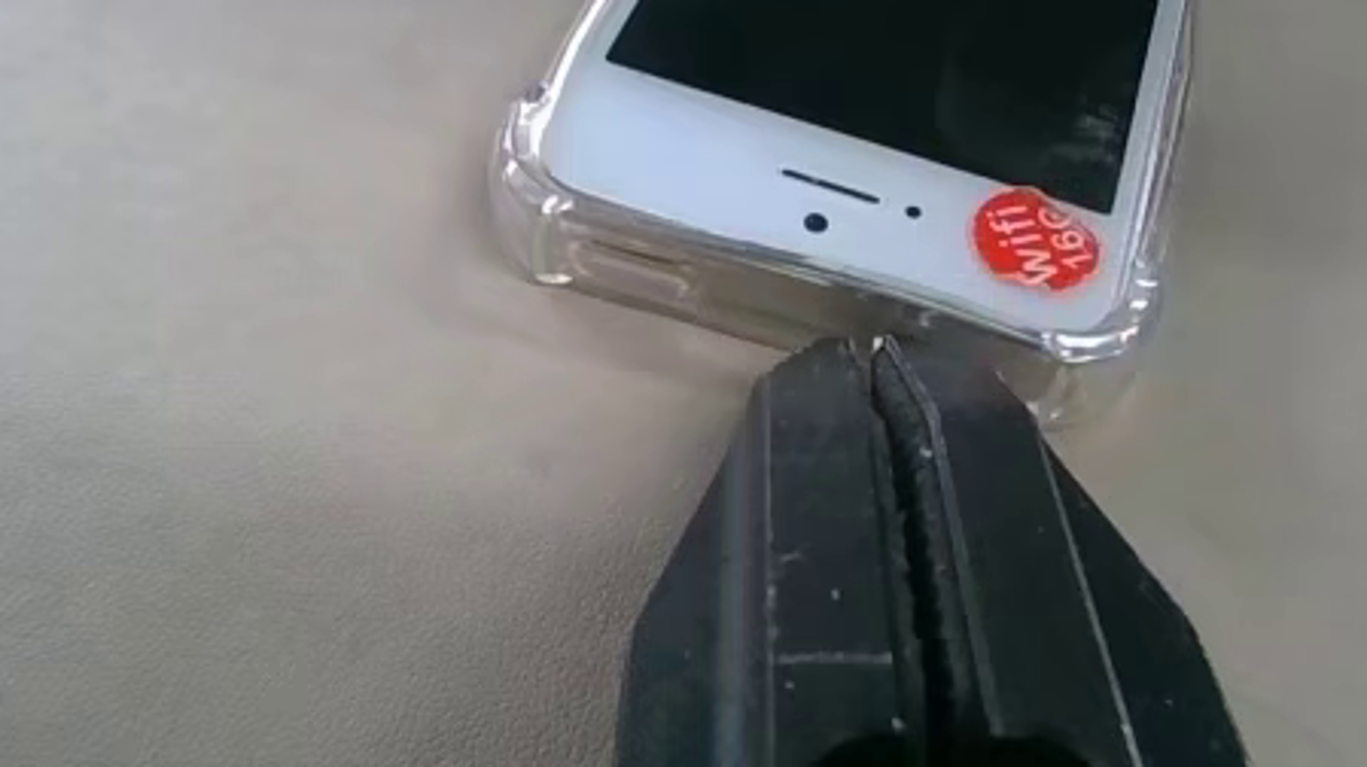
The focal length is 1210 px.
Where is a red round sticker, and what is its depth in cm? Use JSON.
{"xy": [1030, 241], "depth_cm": 10.6}
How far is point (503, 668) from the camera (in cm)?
8.9
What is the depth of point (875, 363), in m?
0.094
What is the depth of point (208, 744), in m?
0.085
